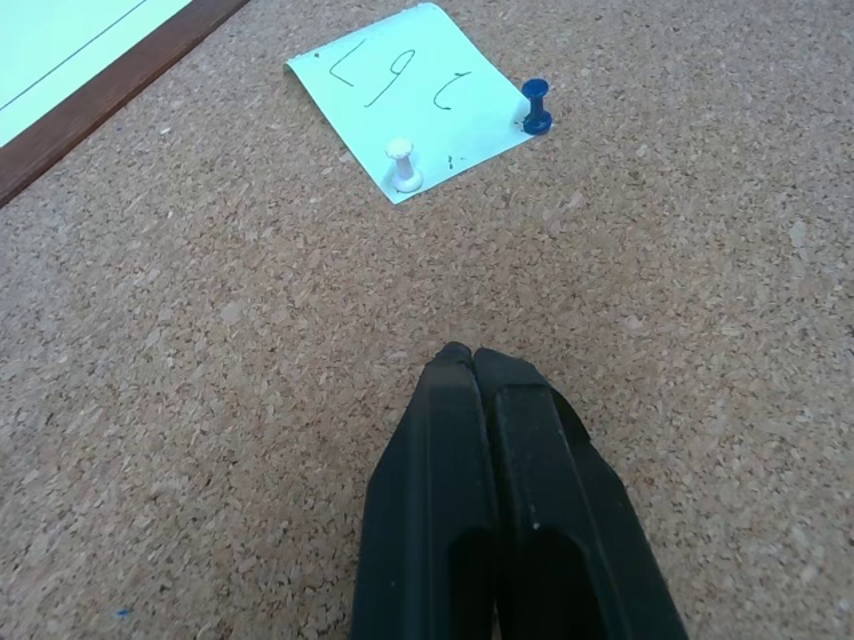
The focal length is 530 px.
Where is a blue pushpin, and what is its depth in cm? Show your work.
Position in the image: (535, 104)
Endpoints: (535, 79), (539, 134)
Apparent size = sqrt((539 - 535)^2 + (134 - 79)^2) = 55 px
True size ≈ 1.4 cm
Distance from the camera = focal length * true size / apparent size = 530 * 1.4 / 55 = 13.5 cm
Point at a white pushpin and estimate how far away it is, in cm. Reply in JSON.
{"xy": [402, 164], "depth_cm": 12.8}
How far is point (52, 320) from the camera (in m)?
0.12
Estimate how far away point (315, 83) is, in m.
0.16
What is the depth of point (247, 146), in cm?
14.8
